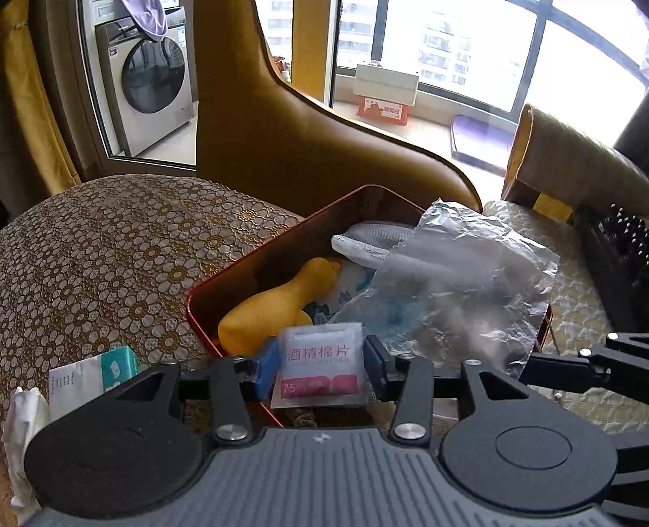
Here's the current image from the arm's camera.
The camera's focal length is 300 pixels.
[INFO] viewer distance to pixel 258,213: 310 mm
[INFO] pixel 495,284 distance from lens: 154 mm
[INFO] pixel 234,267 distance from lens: 183 mm
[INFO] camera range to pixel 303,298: 205 mm
